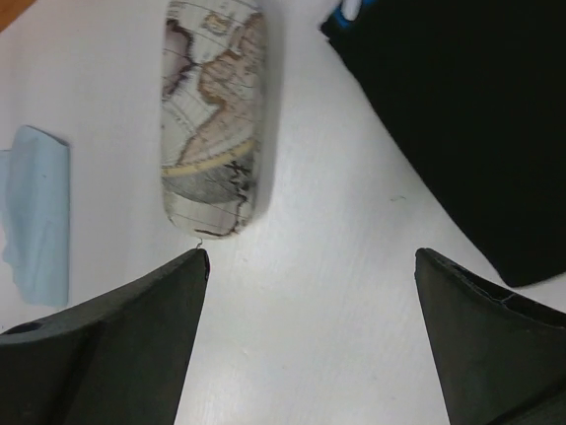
The forward distance from the fingertips along the gripper's axis to the black cloth at pixel (503, 104) is 3.8 inches.
Laterally, the grey map-patterned case at pixel (212, 107) lies away from the gripper tips by 2.3 inches left.
The fingertips would draw level with the grey map-patterned case at pixel (212, 107) after a forward move of 4.3 inches.
Measured against the claw, the black cloth at pixel (503, 104) lies right.
